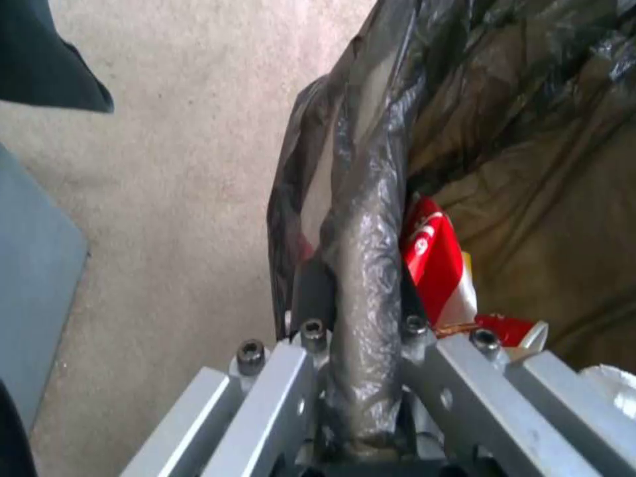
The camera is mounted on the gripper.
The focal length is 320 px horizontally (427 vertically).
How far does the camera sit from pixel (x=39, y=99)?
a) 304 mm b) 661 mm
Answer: a
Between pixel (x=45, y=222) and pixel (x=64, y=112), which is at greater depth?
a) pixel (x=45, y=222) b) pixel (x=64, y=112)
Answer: b
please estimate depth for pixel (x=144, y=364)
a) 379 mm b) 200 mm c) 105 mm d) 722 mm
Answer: a
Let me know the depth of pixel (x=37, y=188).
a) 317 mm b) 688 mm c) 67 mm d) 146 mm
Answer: a
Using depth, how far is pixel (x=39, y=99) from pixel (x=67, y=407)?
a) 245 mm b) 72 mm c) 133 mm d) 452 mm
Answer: a
